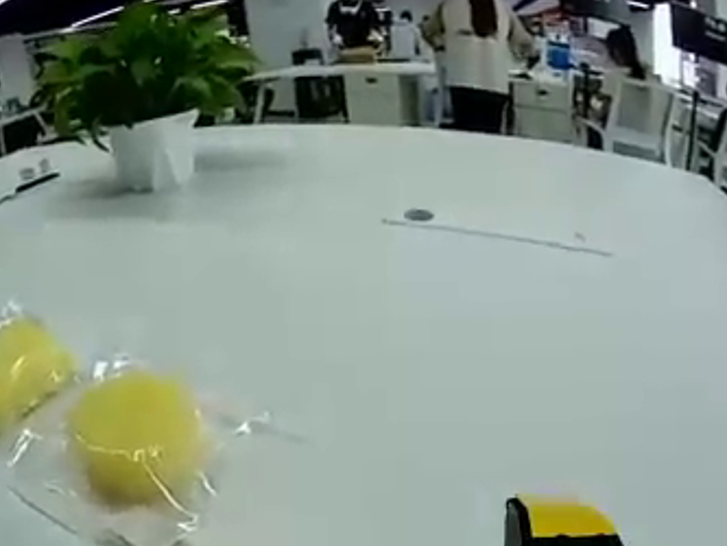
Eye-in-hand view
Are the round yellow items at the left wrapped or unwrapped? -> Wrapped in clear plastic
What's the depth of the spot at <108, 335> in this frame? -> 358 mm
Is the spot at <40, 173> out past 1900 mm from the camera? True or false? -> false
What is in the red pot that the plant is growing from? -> The plant's pot is white, not red, and what's inside it is hidden by the leaves.
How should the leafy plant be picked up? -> By its pot, keeping it level
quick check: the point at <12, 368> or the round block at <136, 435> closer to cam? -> the round block
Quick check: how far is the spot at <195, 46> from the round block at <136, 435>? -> 630 mm
